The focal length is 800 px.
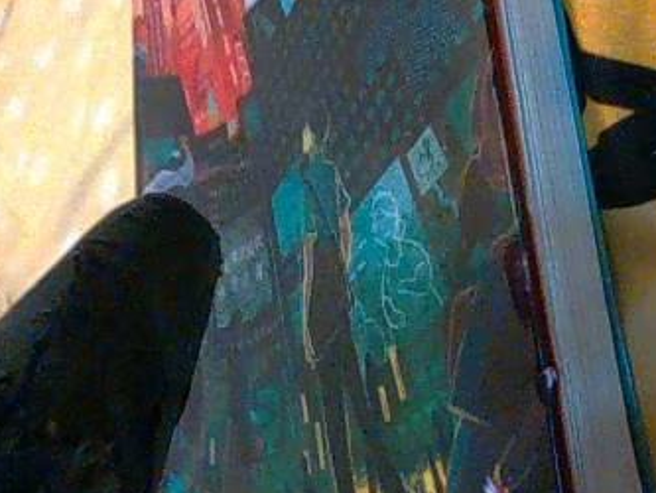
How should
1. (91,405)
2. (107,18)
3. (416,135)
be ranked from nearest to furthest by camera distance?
(91,405)
(416,135)
(107,18)

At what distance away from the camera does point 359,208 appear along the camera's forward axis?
135 mm

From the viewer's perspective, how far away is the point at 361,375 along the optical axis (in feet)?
0.448

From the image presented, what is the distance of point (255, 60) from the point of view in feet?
0.559

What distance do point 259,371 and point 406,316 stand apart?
0.054 meters

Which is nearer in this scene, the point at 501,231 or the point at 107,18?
the point at 501,231

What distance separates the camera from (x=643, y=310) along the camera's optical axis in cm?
10.2

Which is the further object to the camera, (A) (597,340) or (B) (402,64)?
(B) (402,64)

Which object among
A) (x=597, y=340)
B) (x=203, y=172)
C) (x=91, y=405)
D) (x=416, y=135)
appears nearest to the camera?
(x=91, y=405)

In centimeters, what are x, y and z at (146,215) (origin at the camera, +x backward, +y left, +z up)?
(-9.3, 2.0, 0.4)

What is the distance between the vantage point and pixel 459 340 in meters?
0.114

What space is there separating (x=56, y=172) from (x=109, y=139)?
48 millimetres

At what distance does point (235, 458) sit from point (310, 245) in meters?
0.056

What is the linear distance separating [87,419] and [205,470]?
126 millimetres

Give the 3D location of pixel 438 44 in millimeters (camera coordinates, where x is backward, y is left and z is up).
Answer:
(-116, -16, 30)

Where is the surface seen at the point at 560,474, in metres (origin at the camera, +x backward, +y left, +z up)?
(-0.098, -0.029, -0.028)

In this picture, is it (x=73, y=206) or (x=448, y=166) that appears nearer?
(x=448, y=166)

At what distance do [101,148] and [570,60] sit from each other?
0.198m

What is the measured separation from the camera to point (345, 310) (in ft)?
0.462

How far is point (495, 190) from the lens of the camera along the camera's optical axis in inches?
4.20

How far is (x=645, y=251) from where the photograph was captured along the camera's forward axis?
0.335 ft

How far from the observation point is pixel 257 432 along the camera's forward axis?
0.171 m

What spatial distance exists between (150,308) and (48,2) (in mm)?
292
